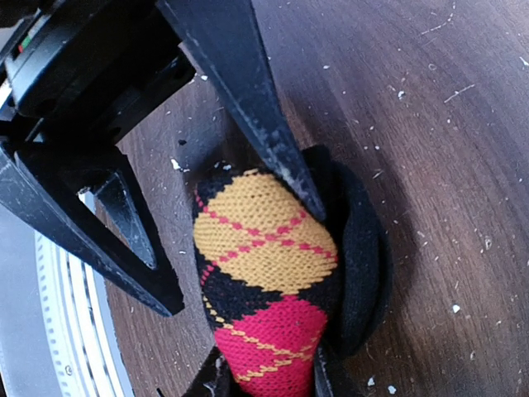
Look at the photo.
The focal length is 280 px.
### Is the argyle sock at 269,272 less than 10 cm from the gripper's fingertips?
Yes

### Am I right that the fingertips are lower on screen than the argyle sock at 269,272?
Yes

